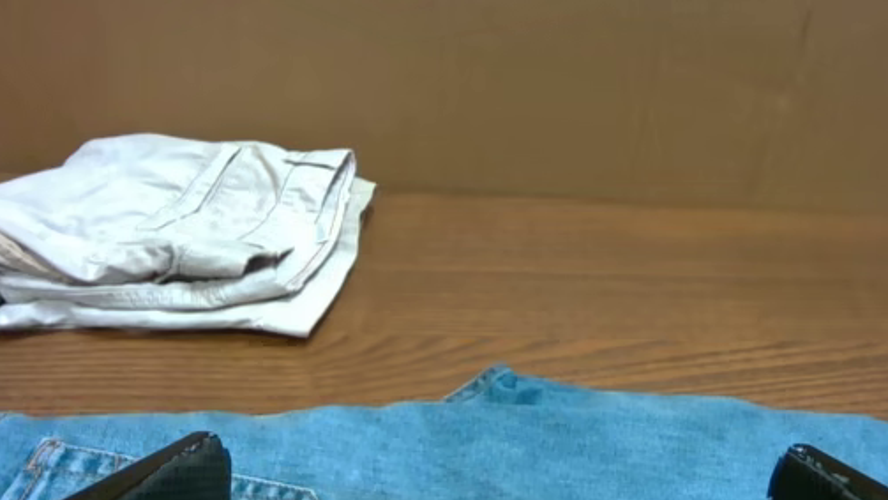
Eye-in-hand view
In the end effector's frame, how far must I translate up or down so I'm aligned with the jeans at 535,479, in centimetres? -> 16.2 centimetres down
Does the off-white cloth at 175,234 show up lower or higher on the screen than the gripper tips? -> higher
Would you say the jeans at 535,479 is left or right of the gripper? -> right
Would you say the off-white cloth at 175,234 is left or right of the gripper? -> left
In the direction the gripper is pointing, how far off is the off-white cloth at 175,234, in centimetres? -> 30.8 centimetres
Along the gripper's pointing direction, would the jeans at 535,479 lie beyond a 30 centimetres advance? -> no
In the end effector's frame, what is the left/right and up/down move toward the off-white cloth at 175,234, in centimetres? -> 23.8 centimetres to the left; 9.0 centimetres down
